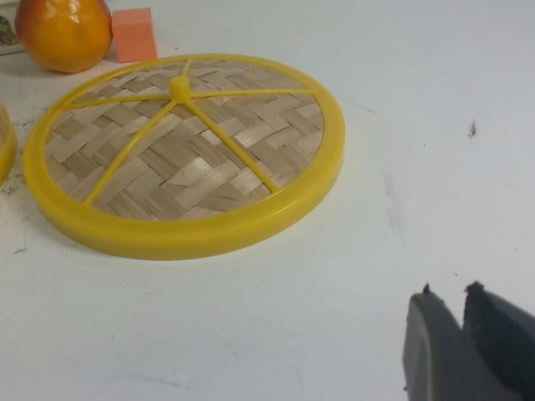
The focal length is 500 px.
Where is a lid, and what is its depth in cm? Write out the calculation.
Pixel: (181, 156)
Edges: (24, 171), (344, 143)
Apparent span = sqrt((344 - 24)^2 + (171 - 143)^2) = 321 px
Real span: about 21.1 cm
Distance from the camera = focal length * real span / apparent span = 500 * 21.1 / 321 = 32.9 cm
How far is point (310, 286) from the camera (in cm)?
27.2
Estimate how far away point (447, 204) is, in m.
0.31
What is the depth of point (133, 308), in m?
0.27
